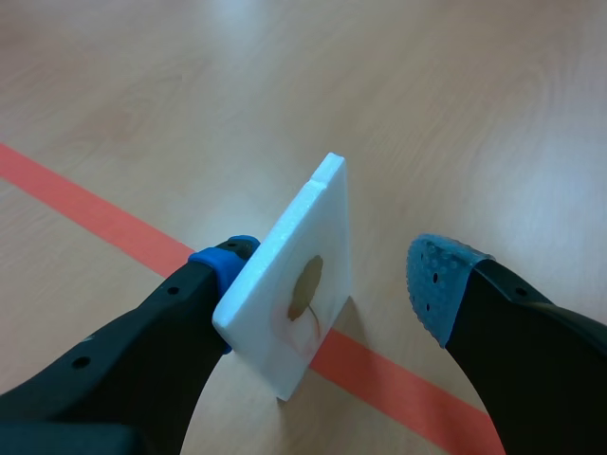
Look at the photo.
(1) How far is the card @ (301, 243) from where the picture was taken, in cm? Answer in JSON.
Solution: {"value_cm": 9.8}
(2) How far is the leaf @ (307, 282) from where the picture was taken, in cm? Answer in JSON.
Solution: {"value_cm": 11.3}
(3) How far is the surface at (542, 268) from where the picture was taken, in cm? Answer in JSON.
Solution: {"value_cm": 16.6}
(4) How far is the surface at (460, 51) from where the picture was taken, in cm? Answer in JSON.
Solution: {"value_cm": 26.1}
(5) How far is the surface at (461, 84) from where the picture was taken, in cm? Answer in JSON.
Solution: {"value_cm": 24.0}
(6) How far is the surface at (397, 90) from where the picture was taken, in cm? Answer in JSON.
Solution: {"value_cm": 24.1}
